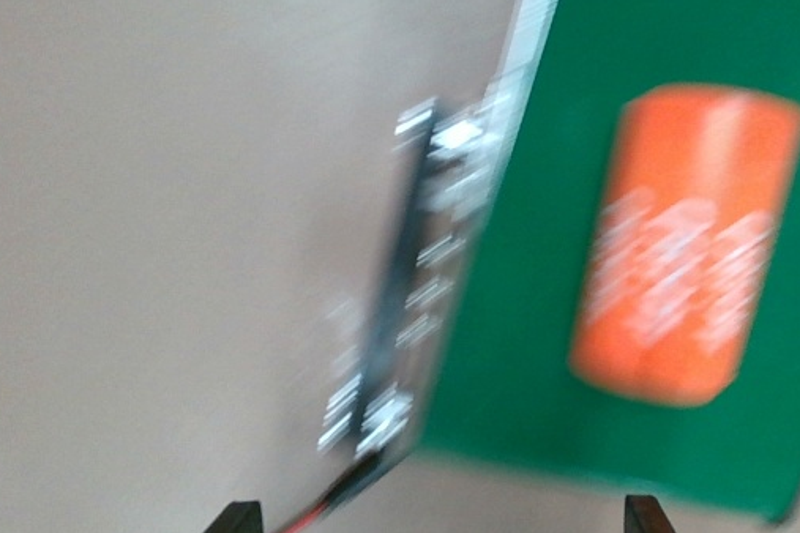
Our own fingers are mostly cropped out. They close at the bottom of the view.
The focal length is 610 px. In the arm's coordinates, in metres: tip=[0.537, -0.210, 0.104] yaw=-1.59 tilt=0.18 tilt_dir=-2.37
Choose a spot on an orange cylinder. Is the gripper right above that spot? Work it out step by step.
Orange cylinder: at (704, 163)
Spot straight below the gripper: (438, 435)
Gap right in the picture ~ 0.082 m
Gap up in the picture ~ 0.090 m
Picture right, in the arm's axes = (cos(yaw), sin(yaw)) = (cos(-1.59), sin(-1.59)) = (-0.019, -1.000)
Picture up, in the arm's axes = (-sin(yaw), cos(yaw)) = (1.000, -0.019)
Move = gap right * picture right + gap up * picture up = 0.082 * (-0.019, -1.000) + 0.090 * (1.000, -0.019) = (0.088, -0.084) m
New position = tip + move = (0.537, -0.210) + (0.088, -0.084) = (0.625, -0.294) m
Distance to move = sqrt(0.088**2 + (-0.084)**2) = 0.122 m
Lined up (within 0.02 m)? 0.122 >= 0.02, so no
